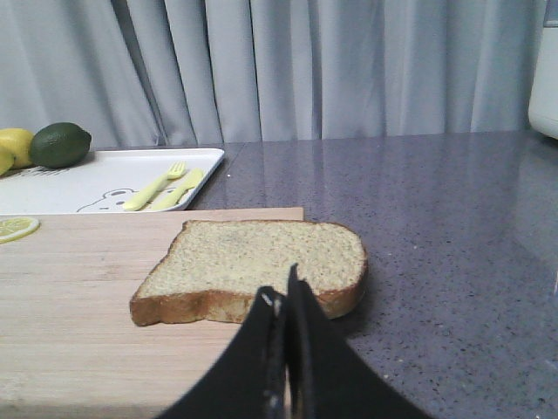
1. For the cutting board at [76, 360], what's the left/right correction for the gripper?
111 mm to the left
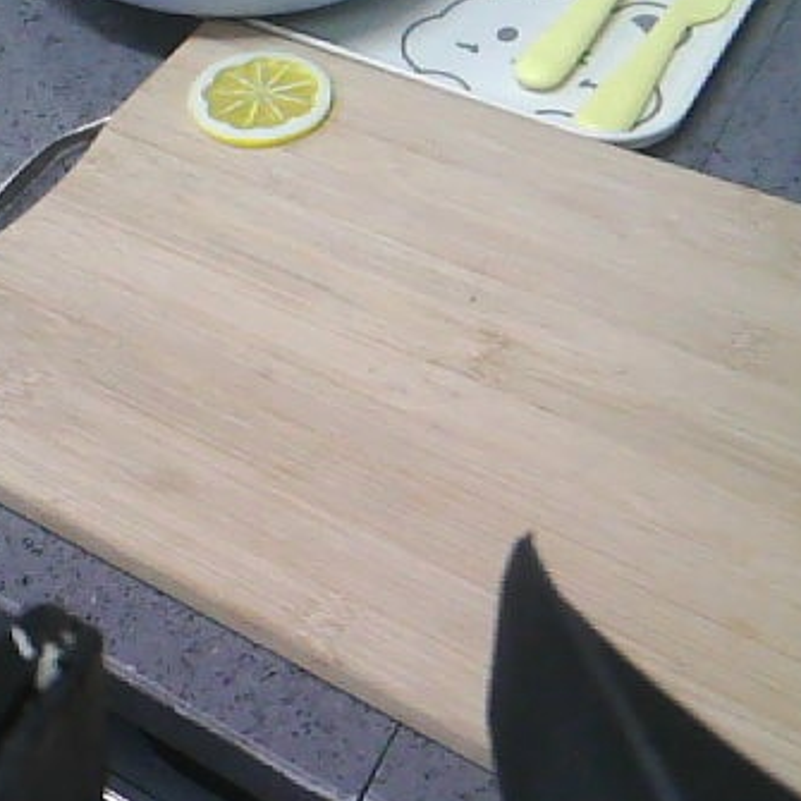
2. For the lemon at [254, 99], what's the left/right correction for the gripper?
10 mm to the left
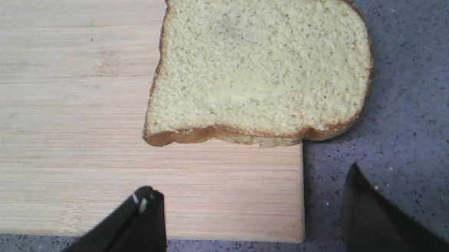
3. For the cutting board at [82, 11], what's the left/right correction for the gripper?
132 mm to the left
